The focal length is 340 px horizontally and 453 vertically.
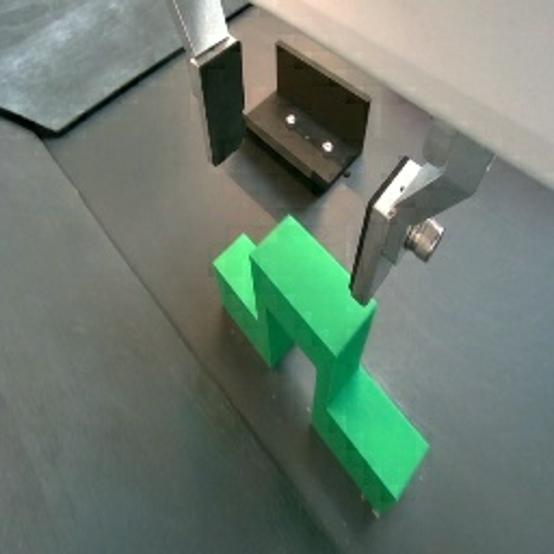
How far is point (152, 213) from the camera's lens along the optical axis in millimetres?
333

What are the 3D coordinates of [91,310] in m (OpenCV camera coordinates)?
(-0.123, 0.017, 0.230)

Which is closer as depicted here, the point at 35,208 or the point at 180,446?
the point at 180,446

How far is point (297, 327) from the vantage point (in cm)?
17.2

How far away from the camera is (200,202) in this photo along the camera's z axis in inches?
13.20

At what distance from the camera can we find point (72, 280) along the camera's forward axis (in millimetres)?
242

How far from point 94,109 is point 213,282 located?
26.0 centimetres

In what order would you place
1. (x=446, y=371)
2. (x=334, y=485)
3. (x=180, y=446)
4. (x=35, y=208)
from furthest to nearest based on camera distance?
1. (x=35, y=208)
2. (x=446, y=371)
3. (x=334, y=485)
4. (x=180, y=446)

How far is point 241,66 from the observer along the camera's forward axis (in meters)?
0.153

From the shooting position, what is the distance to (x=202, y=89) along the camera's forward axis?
14.4cm

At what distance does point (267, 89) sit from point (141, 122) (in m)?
0.152

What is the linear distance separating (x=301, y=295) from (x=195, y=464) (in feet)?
0.310

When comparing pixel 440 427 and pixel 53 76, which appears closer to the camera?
pixel 440 427

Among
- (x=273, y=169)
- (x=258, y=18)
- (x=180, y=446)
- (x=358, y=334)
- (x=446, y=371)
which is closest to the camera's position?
(x=358, y=334)

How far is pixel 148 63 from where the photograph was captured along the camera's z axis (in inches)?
17.06

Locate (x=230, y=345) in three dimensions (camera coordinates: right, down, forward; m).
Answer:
(-0.032, 0.041, 0.267)

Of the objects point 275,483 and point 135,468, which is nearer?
point 135,468

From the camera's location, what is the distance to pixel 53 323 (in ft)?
0.673

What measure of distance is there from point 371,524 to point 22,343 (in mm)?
220

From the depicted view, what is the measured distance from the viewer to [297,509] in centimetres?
20.4

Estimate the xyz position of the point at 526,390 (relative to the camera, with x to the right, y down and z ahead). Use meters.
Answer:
(0.183, 0.061, 0.239)

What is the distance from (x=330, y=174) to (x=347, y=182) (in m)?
0.019

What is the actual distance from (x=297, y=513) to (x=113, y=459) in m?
0.107
